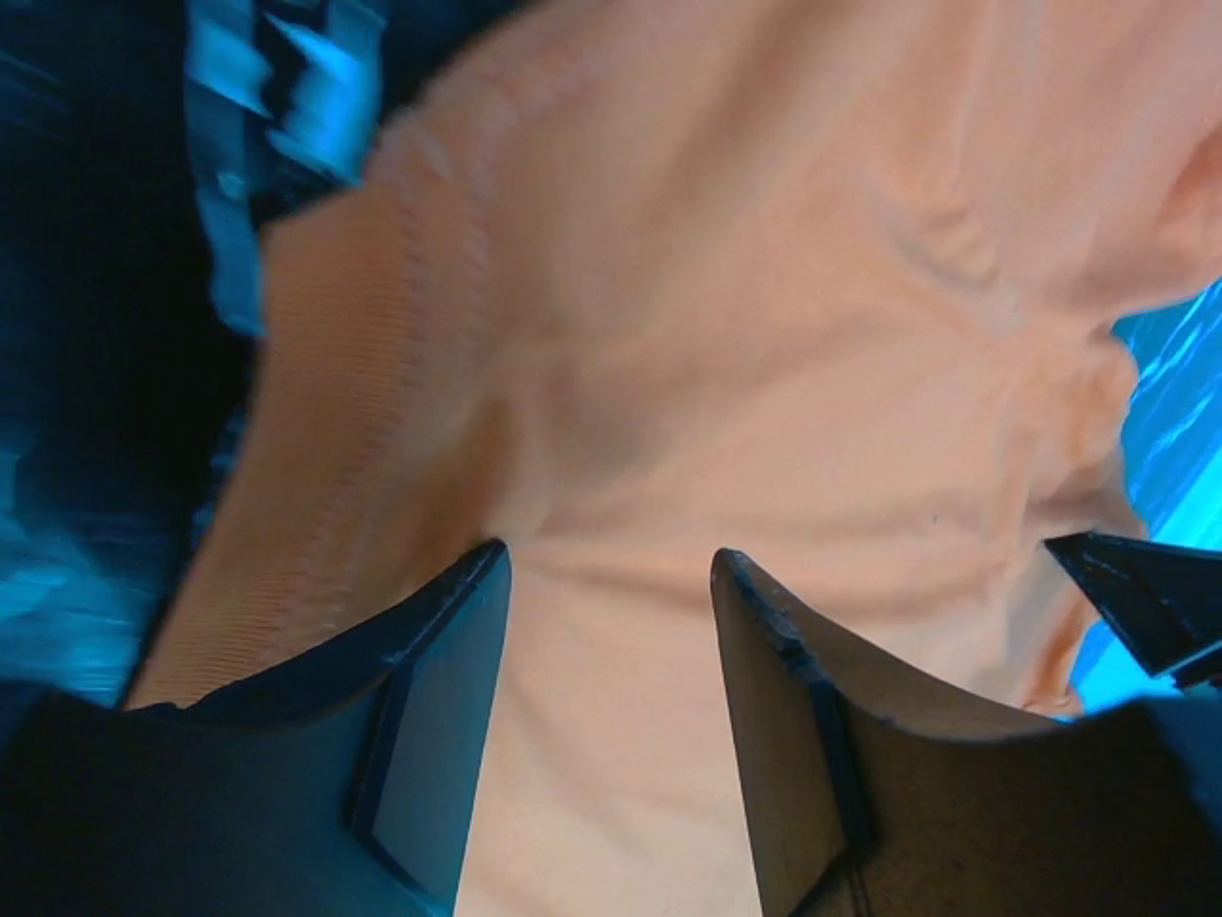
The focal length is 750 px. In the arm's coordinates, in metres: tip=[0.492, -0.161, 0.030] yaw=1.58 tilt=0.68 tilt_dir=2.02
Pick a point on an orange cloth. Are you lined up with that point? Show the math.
Orange cloth: at (766, 277)
Spot straight below the gripper: (558, 518)
Error right in the image ≈ 0.061 m
Error up in the image ≈ 0.039 m
Image right, in the arm's axes = (cos(yaw), sin(yaw)) = (cos(1.58), sin(1.58)) = (-0.009, 1.000)
Image up, in the arm's axes = (-sin(yaw), cos(yaw)) = (-1.000, -0.009)
Move = error right · image right + error up · image up = 0.061 · (-0.009, 1.000) + 0.039 · (-1.000, -0.009) = (-0.040, 0.061) m
New position = tip + move = (0.492, -0.161) + (-0.040, 0.061) = (0.452, -0.100) m
Distance to move = √((-0.040)² + 0.061²) = 0.073 m
Lined up (within 0.02 m)? 0.073 ≥ 0.02, so no
